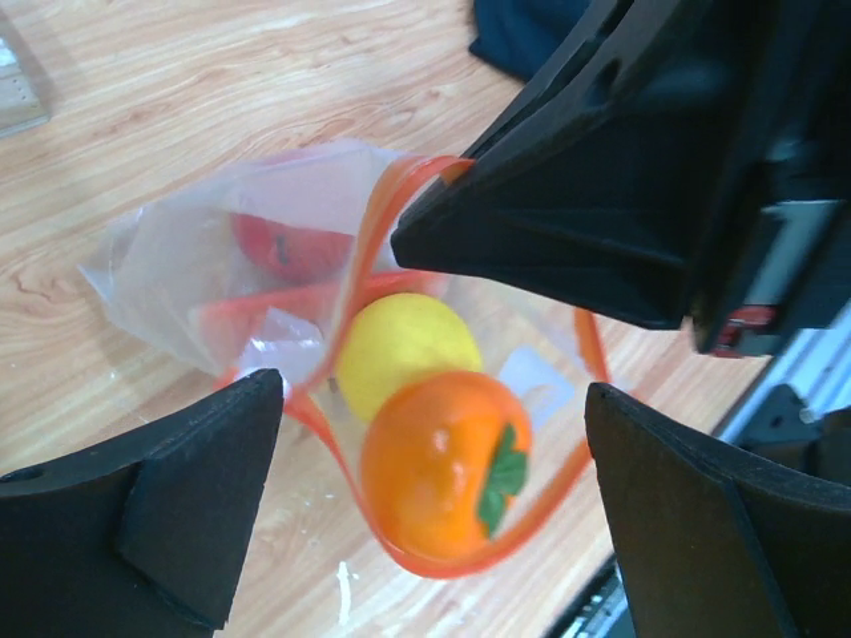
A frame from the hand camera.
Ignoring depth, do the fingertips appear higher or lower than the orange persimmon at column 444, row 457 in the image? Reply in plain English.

The fingertips are higher in the image.

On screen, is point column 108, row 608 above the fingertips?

No.

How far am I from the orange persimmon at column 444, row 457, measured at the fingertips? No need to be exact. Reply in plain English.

Distance is 2 inches.

